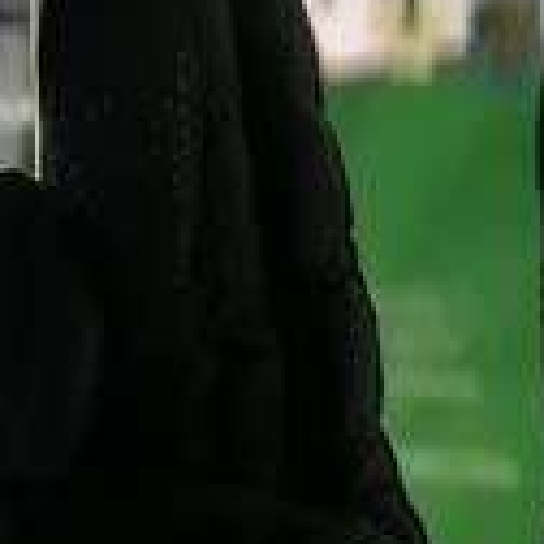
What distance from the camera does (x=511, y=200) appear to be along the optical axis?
1212 mm

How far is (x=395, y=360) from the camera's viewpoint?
127.8cm

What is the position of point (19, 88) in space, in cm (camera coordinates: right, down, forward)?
(-137.7, -56.4, 249.9)

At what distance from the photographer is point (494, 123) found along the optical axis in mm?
1209

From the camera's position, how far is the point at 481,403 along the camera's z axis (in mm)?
1247

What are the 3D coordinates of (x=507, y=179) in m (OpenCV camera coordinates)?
(0.545, -0.124, 1.211)

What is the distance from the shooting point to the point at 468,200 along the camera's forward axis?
4.035 feet

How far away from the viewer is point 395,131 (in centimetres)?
125.5

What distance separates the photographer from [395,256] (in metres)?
1.268

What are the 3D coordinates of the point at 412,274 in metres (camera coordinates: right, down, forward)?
(0.343, 0.002, 1.264)

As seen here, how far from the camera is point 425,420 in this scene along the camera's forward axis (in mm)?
1271

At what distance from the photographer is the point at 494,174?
121.5cm
